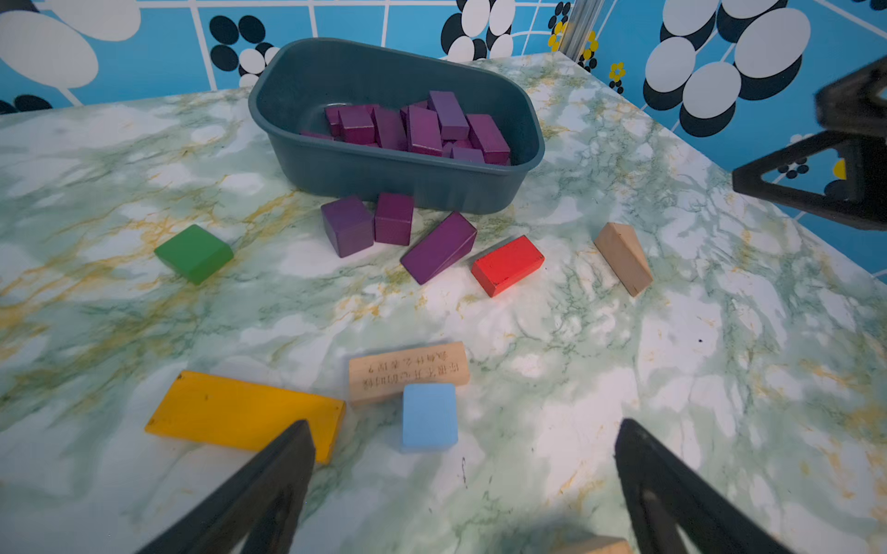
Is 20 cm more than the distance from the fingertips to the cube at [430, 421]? yes
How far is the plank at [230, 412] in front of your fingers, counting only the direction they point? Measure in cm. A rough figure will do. 5
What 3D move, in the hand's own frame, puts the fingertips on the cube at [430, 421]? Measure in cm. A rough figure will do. left: 2, down: 7, forward: 5
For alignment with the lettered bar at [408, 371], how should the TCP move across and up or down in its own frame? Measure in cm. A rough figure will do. left: 3, down: 6
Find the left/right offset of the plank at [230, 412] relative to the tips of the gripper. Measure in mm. left: 122
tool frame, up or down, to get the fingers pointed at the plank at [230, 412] down
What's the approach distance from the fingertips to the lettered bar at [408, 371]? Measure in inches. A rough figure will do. 3
